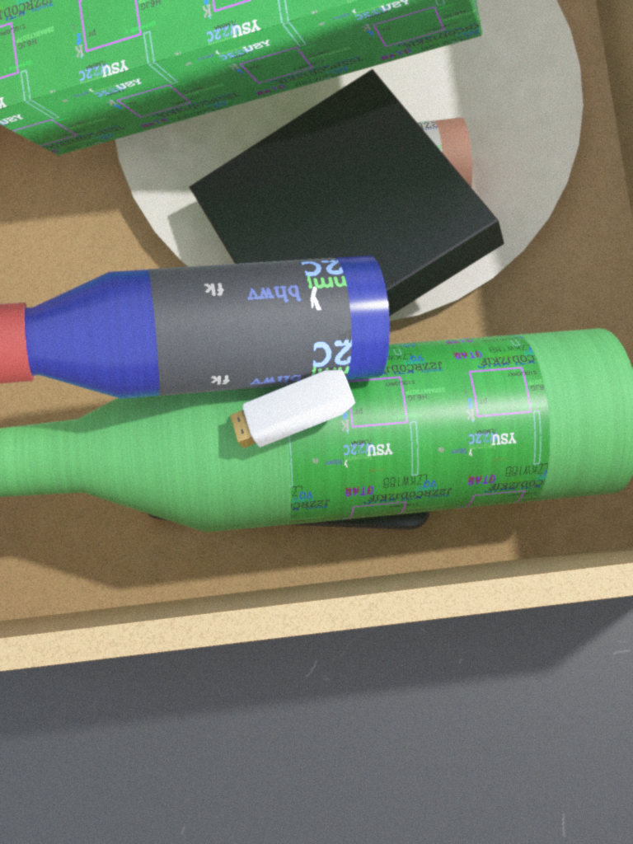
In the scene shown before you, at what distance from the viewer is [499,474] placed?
1.388 ft

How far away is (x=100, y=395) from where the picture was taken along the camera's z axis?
1.801 ft

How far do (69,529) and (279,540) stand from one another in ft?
0.372

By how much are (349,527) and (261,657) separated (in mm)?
83

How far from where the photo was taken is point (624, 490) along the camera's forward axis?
541 mm

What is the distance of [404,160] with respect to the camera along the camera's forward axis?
0.476 metres

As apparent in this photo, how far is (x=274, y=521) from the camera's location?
428mm

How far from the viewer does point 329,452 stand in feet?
1.339

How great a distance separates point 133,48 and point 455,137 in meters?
0.176

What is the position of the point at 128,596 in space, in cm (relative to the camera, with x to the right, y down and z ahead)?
(-10.0, 9.3, 53.4)

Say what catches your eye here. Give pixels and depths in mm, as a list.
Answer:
- box (352, 194): 477 mm
- bottle (203, 328): 369 mm

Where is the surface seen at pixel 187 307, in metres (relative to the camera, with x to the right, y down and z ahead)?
(-0.048, -0.042, 0.369)

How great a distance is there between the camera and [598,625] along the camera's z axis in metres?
0.534

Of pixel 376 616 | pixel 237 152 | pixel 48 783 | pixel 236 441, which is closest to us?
pixel 376 616

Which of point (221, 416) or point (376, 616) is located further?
point (221, 416)

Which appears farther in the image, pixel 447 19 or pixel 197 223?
pixel 197 223

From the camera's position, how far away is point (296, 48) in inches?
17.07

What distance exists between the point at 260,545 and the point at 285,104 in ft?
0.815
